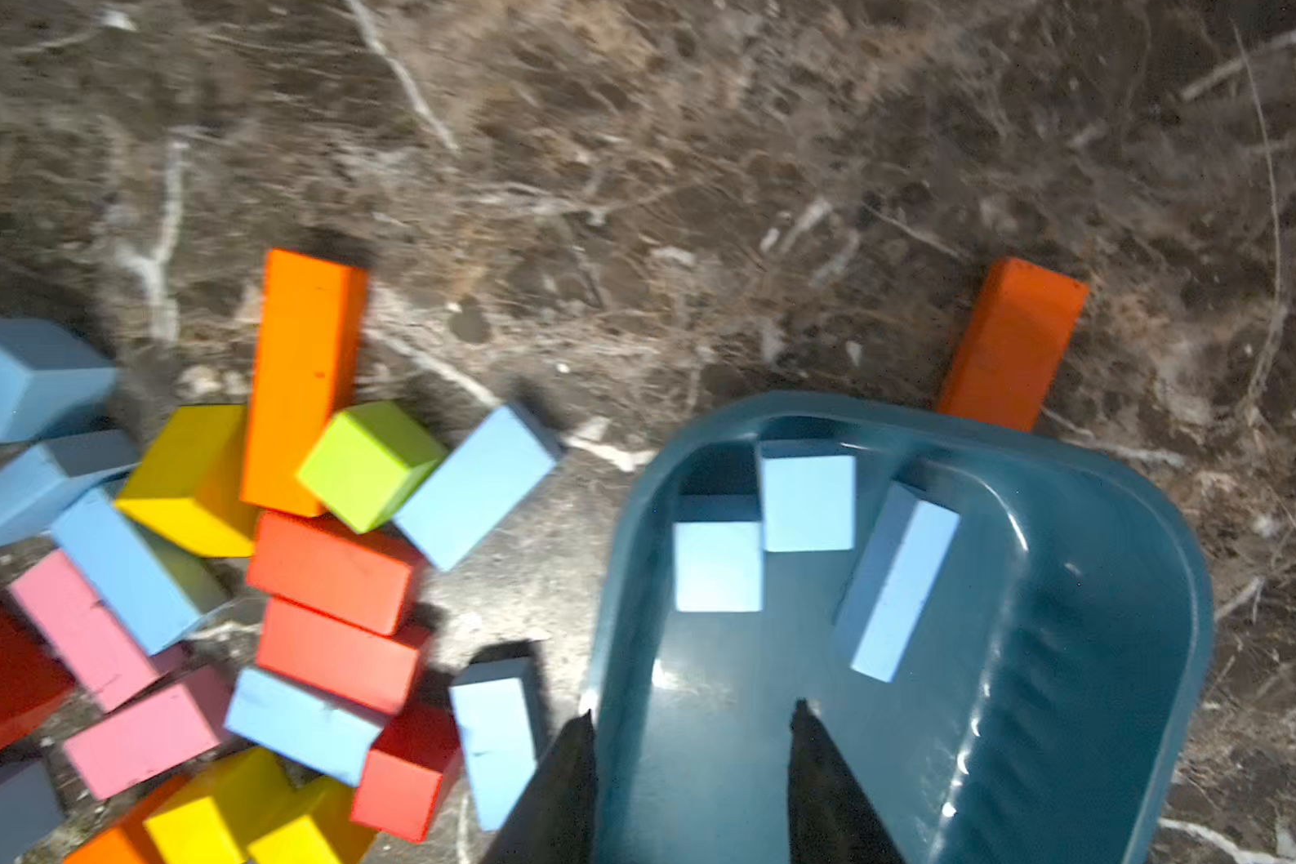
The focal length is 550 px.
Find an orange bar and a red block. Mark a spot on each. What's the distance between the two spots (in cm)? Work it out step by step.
Orange bar: pixel (312, 311), depth ≈ 19.7 cm
Red block: pixel (416, 754), depth ≈ 21.0 cm
Gap across the image ≈ 15.8 cm
Depth gap = 21.0 - 19.7 = 1.3 cm
Total distance = sqrt(gap across the image^2 + depth gap^2) = sqrt(15.8^2 + 1.3^2) = 15.9 cm
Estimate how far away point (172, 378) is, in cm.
21.7
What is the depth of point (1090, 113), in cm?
19.2
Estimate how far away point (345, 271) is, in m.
0.196
